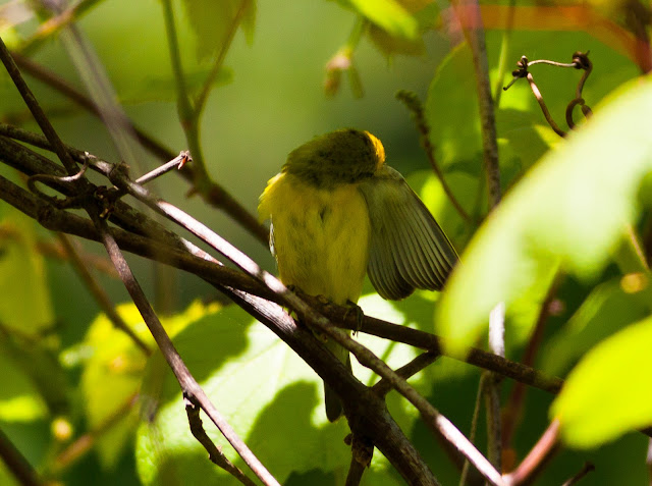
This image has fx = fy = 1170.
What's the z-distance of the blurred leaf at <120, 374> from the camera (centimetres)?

42.8 cm

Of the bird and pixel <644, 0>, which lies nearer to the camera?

Pixel <644, 0>

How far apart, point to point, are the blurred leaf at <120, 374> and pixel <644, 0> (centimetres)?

22.5 cm

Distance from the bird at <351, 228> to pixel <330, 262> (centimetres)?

1.5 cm

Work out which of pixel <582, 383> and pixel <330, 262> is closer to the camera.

Pixel <582, 383>

